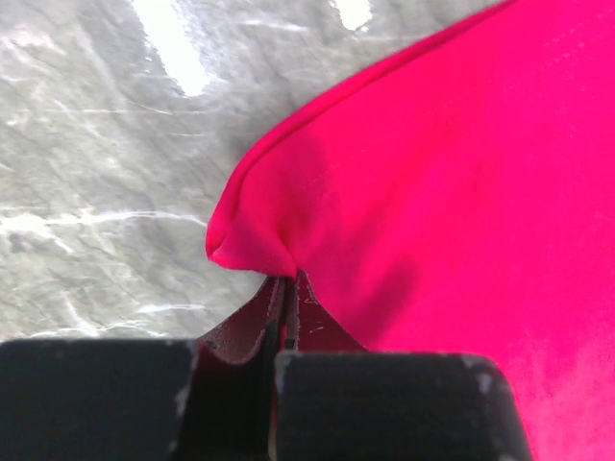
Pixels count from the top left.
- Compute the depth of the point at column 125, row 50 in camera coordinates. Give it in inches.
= 4.3
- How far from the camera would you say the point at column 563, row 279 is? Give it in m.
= 0.163
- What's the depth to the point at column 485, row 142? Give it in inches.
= 5.1
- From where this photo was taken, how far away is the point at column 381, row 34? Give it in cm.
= 11.1
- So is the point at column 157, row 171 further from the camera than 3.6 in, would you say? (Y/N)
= Y
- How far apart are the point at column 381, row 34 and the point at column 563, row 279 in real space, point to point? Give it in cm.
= 13.1
